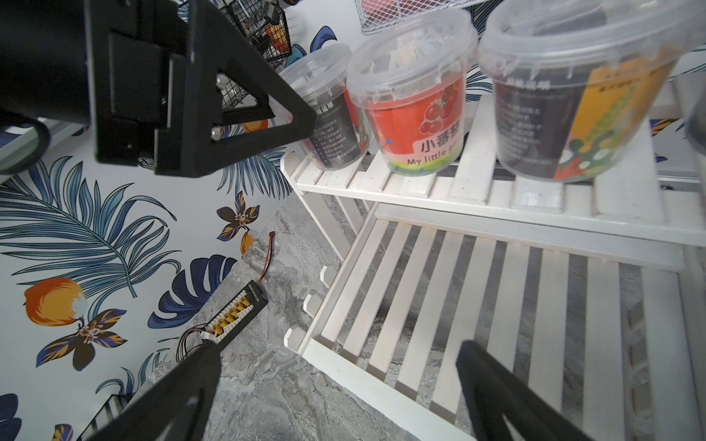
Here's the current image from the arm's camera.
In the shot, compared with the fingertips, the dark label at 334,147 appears higher.
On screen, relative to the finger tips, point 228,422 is lower.
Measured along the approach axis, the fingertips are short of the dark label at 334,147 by 12.8 centimeters.
